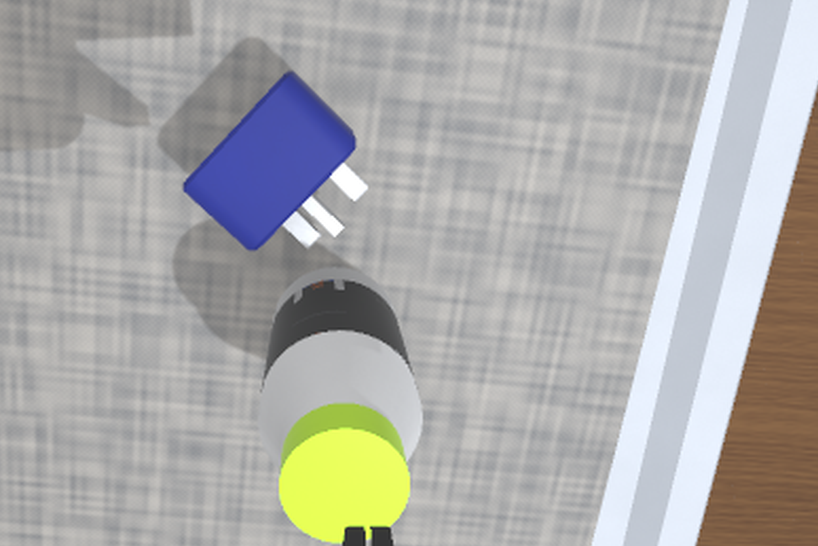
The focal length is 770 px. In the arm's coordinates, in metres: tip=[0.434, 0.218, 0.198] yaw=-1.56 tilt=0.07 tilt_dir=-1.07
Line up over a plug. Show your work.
Plug: at (277, 168)
Where the gripper would land: (338, 252)
Offset right in the image ≈ -0.018 m
Offset up in the image ≈ 0.035 m
Image right, in the arm's axes = (cos(yaw), sin(yaw)) = (cos(-1.56), sin(-1.56)) = (0.011, -1.000)
Image up, in the arm's axes = (-sin(yaw), cos(yaw)) = (1.000, 0.011)
Move = offset right × image right + offset up × image up = -0.018 × (0.011, -1.000) + 0.035 × (1.000, 0.011) = (0.035, 0.018) m
New position = tip + move = (0.434, 0.218) + (0.035, 0.018) = (0.469, 0.236) m
Length of the move = √(0.035² + 0.018²) = 0.039 m
Lined up before the move (within 0.02 m)? 0.039 ≥ 0.02, so no
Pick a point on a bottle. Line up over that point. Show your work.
Bottle: at (339, 405)
Where the gripper would land: (338, 252)
Offset right in the image ≈ -0.003 m
Offset up in the image ≈ -0.012 m
Image right, in the arm's axes = (cos(yaw), sin(yaw)) = (cos(-1.56), sin(-1.56)) = (0.011, -1.000)
Image up, in the arm's axes = (-sin(yaw), cos(yaw)) = (1.000, 0.011)
Move = offset right × image right + offset up × image up = -0.003 × (0.011, -1.000) + (-0.012) × (1.000, 0.011) = (-0.012, 0.003) m
New position = tip + move = (0.434, 0.218) + (-0.012, 0.003) = (0.422, 0.221) m
Length of the move = √((-0.012)² + 0.003²) = 0.012 m
Lined up before the move (within 0.02 m)? 0.012 < 0.02, so yes
